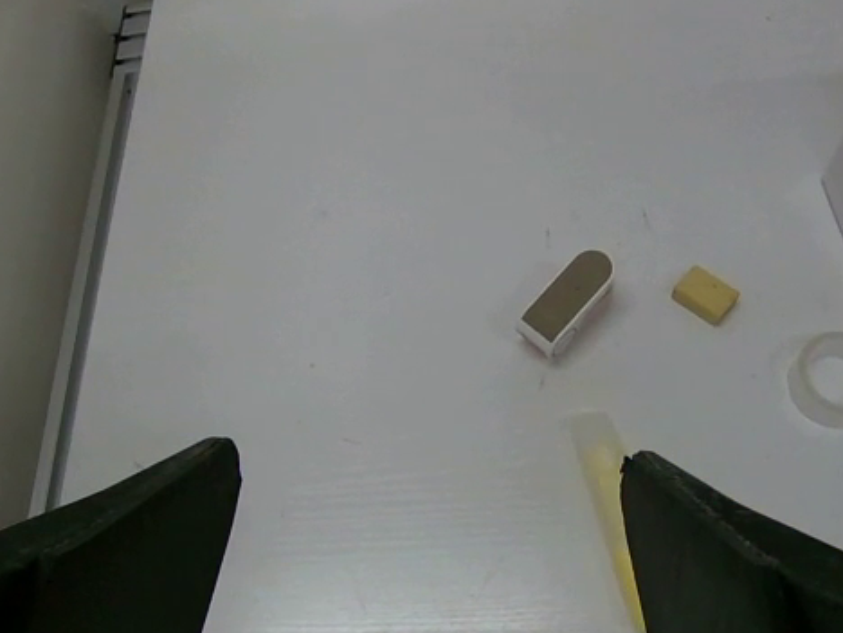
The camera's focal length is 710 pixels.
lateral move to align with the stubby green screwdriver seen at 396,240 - stubby green screwdriver not visible
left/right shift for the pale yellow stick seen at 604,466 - right by 88 millimeters
